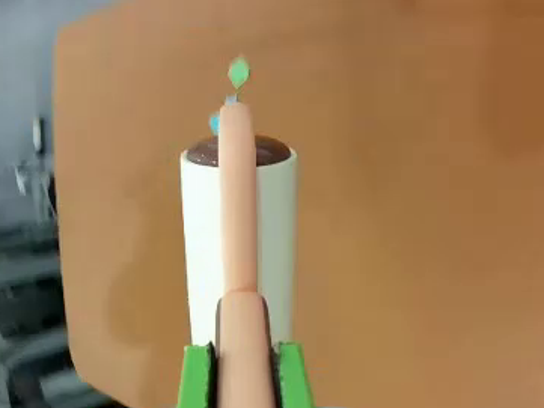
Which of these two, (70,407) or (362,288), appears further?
(70,407)

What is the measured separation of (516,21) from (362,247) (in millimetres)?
227

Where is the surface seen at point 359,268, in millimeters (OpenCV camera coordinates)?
(76, 56, 469)

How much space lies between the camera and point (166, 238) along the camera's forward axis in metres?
0.64

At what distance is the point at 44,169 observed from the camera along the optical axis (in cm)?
280.5

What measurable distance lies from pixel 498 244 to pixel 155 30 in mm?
460

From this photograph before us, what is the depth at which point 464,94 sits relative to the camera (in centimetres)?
39.4

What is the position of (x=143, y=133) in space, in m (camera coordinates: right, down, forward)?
(-0.157, -0.089, 0.657)

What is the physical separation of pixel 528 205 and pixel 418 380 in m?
0.18

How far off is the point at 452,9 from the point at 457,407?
320mm

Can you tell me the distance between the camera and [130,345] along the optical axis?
0.72 metres

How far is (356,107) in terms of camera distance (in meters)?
0.46

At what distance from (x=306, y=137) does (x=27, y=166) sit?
2869 millimetres

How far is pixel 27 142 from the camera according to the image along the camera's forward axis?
2.93m

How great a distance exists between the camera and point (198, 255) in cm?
18.8

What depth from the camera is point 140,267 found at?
2.247 feet

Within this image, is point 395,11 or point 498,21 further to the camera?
point 395,11

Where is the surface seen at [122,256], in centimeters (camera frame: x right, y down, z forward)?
(-20.0, 6.9, 71.0)

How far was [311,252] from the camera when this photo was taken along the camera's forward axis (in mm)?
502

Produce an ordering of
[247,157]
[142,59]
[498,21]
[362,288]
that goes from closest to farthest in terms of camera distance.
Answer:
[247,157] → [498,21] → [362,288] → [142,59]

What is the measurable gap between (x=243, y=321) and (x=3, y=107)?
3.55 m

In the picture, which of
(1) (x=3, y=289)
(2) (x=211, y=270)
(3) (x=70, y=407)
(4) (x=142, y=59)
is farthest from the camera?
(3) (x=70, y=407)

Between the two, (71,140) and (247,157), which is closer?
(247,157)
